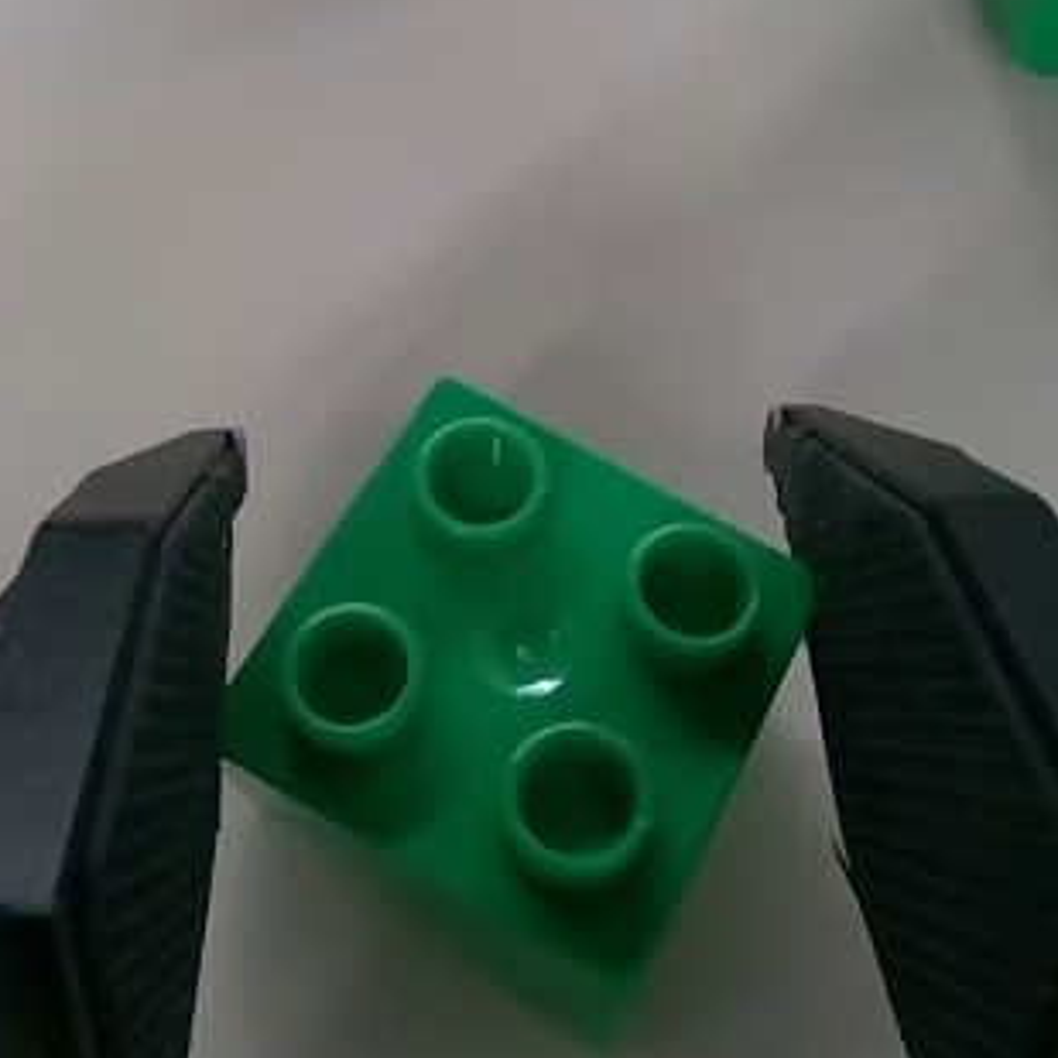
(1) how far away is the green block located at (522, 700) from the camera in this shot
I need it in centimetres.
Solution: About 8.9 centimetres
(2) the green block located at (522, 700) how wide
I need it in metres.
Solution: About 0.032 metres
